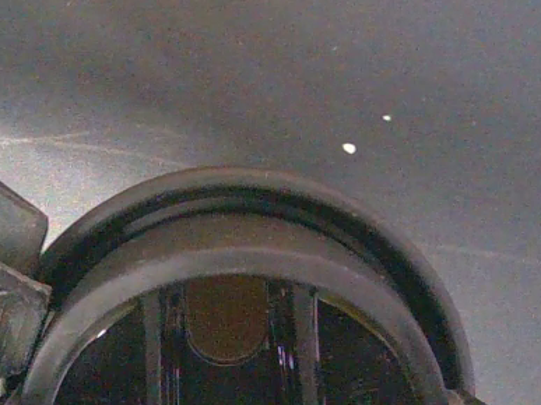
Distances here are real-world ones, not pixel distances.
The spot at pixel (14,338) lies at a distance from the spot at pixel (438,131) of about 169 mm.
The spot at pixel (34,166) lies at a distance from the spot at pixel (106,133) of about 30 mm.
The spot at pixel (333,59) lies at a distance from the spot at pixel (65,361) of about 155 mm.
